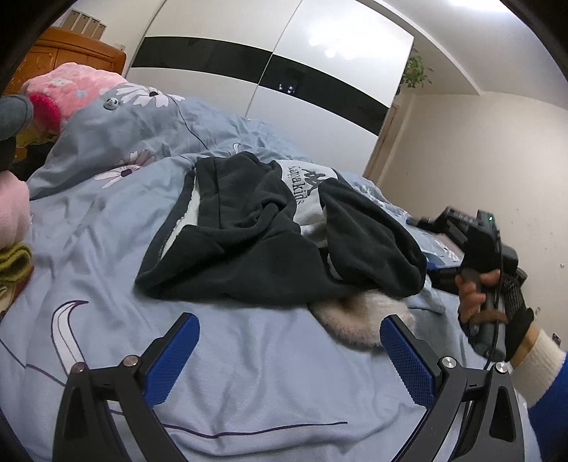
1. Measured from the camera, is the glossy wardrobe at [284, 92] farther than point [323, 377]?
Yes
2. What is the Euclidean distance between the glossy wardrobe at [284, 92] and point [212, 392]? Measure in inches. Digits only.
66.8
3. Depth of point [369, 424] from the viewer? Measure in inches. Digits only.
5.1
4. how about point [359, 209], is it farther than 20 inches from the camera
No
5. How far is point [314, 340] from where the picture was taken? Measure in inches. Digits only.
7.8
